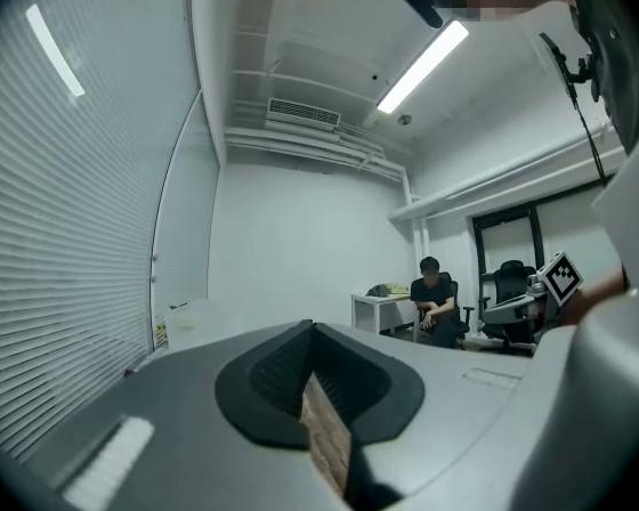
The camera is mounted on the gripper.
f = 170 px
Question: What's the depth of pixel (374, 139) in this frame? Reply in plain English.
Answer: From where the picture was taken, pixel (374, 139) is about 2.39 m away.

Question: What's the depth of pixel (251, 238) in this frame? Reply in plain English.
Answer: From where the picture was taken, pixel (251, 238) is about 2.10 m away.

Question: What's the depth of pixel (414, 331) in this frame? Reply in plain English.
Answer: From where the picture was taken, pixel (414, 331) is about 2.37 m away.

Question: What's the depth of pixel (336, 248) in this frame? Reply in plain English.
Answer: From where the picture was taken, pixel (336, 248) is about 2.55 m away.

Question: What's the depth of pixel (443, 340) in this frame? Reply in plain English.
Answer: From where the picture was taken, pixel (443, 340) is about 1.42 m away.

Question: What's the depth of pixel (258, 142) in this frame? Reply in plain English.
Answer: From where the picture was taken, pixel (258, 142) is about 1.87 m away.

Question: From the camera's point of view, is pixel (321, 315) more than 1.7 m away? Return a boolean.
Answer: true

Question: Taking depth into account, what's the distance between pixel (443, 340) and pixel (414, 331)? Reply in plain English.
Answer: Measured point to point, pixel (443, 340) and pixel (414, 331) are 1.03 m apart.

